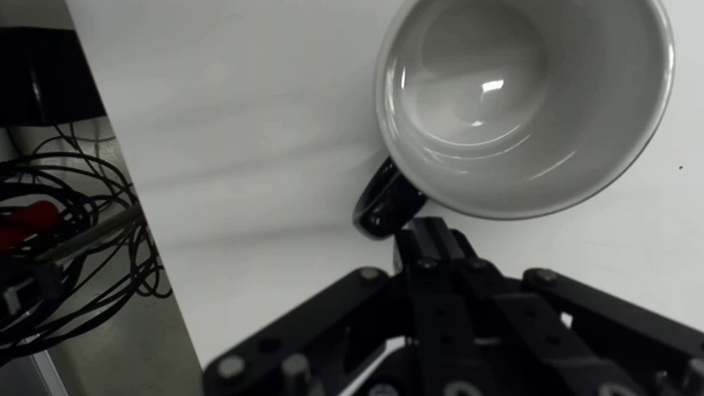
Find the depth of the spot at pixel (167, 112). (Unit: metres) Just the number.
0.25
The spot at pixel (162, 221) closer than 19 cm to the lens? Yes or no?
no
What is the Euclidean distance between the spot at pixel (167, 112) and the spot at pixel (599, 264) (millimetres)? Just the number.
272
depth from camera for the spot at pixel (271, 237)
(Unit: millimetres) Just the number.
265
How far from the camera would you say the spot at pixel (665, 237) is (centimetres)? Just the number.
22
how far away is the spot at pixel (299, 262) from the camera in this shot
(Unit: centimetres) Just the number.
27
